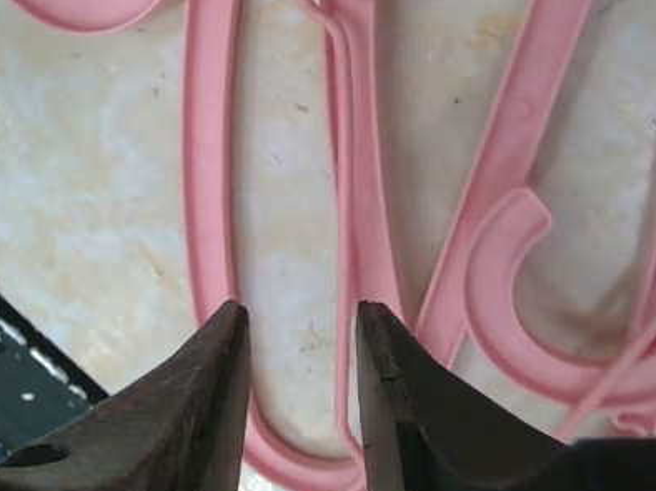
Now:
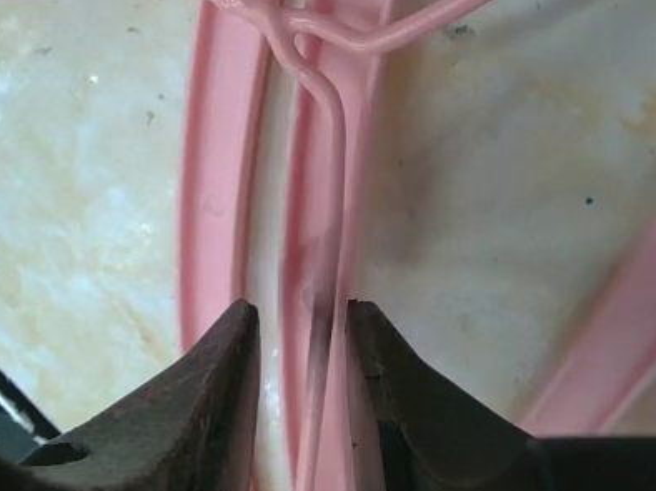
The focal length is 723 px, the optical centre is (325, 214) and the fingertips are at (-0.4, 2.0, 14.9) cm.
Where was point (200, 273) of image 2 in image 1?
[199, 210]
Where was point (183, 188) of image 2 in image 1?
[184, 142]
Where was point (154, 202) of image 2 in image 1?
[162, 157]
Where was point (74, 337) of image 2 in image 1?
[101, 284]
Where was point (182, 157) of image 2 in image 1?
[181, 118]
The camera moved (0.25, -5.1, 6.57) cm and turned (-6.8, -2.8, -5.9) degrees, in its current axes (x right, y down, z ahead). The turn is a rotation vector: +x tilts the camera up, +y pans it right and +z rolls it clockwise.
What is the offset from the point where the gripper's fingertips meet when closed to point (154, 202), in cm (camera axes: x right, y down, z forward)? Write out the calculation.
Match in image 1: (162, 157)
Lens distortion: small
Corrected for the turn = (162, 157) rotated by (6.8, 2.8, 5.9) degrees = (207, 56)
Shift in y = 56 - 202 = -146 px
Pixels from centre = 56 - 214 = -158 px
Depth = (focal length · move down - pixels from centre · move ahead) / shift = (723 · (-5.1) - (-158) · 6.57) / (-146) = (-3687.3 - (-1038.06)) / (-146) = -2649.24 / (-146) = 18.1 cm
Right of the camera = (x - centre x) · depth / focal length = (154 - 325) · 18.1 / 723 = -4.3 cm
Down from the camera = (y - centre y) · depth / focal length = (202 - 214) · 18.1 / 723 = -0.3 cm
From the fingertips = (right, down, depth) - fingertips = (-4.3, -0.3, 18.1) - (-0.4, 2.0, 14.9) = (-3.9, -2.3, 3.2) cm
Is that point where the fingertips would close? no
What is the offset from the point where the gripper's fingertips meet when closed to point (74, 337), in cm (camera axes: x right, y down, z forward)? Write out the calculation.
Match in image 1: (101, 284)
Lens distortion: small
Corrected for the turn = (101, 284) rotated by (6.8, 2.8, 5.9) degrees = (138, 177)
Shift in y = 177 - 337 = -160 px
Pixels from centre = 177 - 214 = -37 px
Depth = (focal length · move down - pixels from centre · move ahead) / shift = (723 · (-5.1) - (-37) · 6.57) / (-160) = (-3687.3 - (-243.09)) / (-160) = -3444.21 / (-160) = 21.5 cm
Right of the camera = (x - centre x) · depth / focal length = (74 - 325) · 21.5 / 723 = -7.5 cm
Down from the camera = (y - centre y) · depth / focal length = (337 - 214) · 21.5 / 723 = 3.7 cm
From the fingertips = (right, down, depth) - fingertips = (-7.5, 3.7, 21.5) - (-0.4, 2.0, 14.9) = (-7.1, 1.7, 6.6) cm
Is that point where the fingertips would close? no
